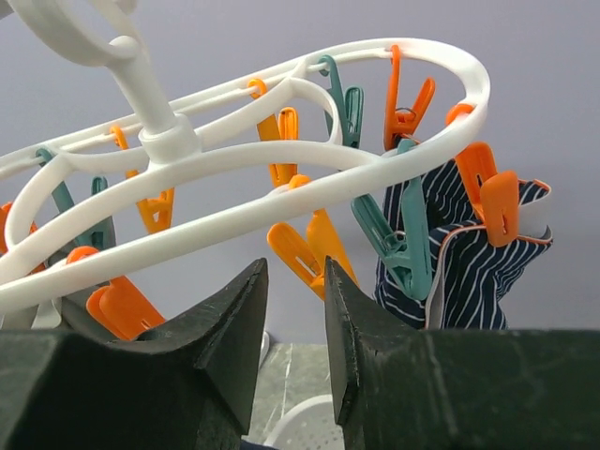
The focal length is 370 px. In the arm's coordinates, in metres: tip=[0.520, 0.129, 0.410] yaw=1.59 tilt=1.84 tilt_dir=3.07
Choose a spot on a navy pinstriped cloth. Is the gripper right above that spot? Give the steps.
Navy pinstriped cloth: at (480, 272)
Spot straight below the gripper: (294, 268)
Error right in the picture ≈ 0.082 m
Error up in the picture ≈ 0.031 m
Picture right, in the arm's axes = (cos(yaw), sin(yaw)) = (cos(1.59), sin(1.59)) = (-0.019, 1.000)
Picture up, in the arm's axes = (-sin(yaw), cos(yaw)) = (-1.000, -0.019)
Move = error right × picture right + error up × picture up = 0.082 × (-0.019, 1.000) + 0.031 × (-1.000, -0.019) = (-0.033, 0.081) m
New position = tip + move = (0.520, 0.129) + (-0.033, 0.081) = (0.487, 0.210) m
Length of the move = √((-0.033)² + 0.081²) = 0.087 m
Lined up (within 0.02 m)? 0.087 ≥ 0.02, so no
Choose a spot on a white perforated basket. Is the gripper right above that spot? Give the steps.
White perforated basket: at (307, 428)
Spot straight below the gripper: (294, 268)
Error right in the picture ≈ -0.098 m, ignoring height (the point only appears right of the landing spot because of the viewpoint)
Error up in the picture ≈ 0.106 m, ignoring height (the point only appears below the landing spot because of the viewpoint)
Picture right, in the arm's axes = (cos(yaw), sin(yaw)) = (cos(1.59), sin(1.59)) = (-0.019, 1.000)
Picture up, in the arm's axes = (-sin(yaw), cos(yaw)) = (-1.000, -0.019)
Move = error right × picture right + error up × picture up = -0.098 × (-0.019, 1.000) + 0.106 × (-1.000, -0.019) = (-0.104, -0.100) m
New position = tip + move = (0.520, 0.129) + (-0.104, -0.100) = (0.416, 0.029) m
Length of the move = √((-0.104)² + (-0.100)²) = 0.144 m
Lined up (within 0.02 m)? 0.144 ≥ 0.02, so no
